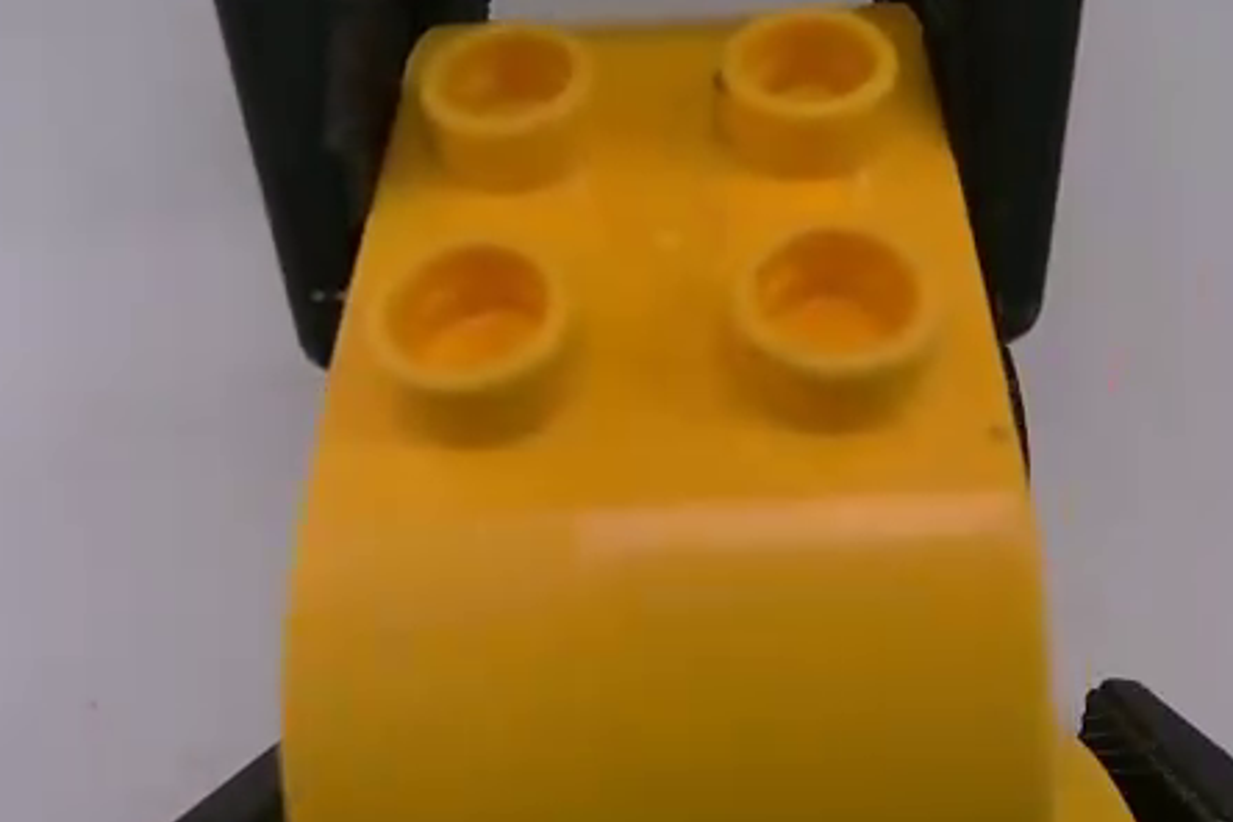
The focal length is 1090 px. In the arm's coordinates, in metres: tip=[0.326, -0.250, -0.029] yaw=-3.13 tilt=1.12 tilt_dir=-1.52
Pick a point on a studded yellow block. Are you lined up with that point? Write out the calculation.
Studded yellow block: at (656, 487)
Where the gripper would land, going straight down: (737, 751)
Offset right in the image ≈ 0.001 m
Offset up in the image ≈ -0.006 m (measured parallel to the ground, though from here the point appears above the landing spot)
Image right, in the arm's axes = (cos(yaw), sin(yaw)) = (cos(-3.13), sin(-3.13)) = (-1.000, -0.012)
Image up, in the arm's axes = (-sin(yaw), cos(yaw)) = (0.012, -1.000)
Move = offset right × image right + offset up × image up = 0.001 × (-1.000, -0.012) + (-0.006) × (0.012, -1.000) = (-0.001, 0.006) m
Target = tip + move = (0.326, -0.250) + (-0.001, 0.006) = (0.325, -0.244) m
Distance to move = √((-0.001)² + 0.006²) = 0.006 m
Lined up (within 0.02 m)? 0.006 < 0.02, so yes
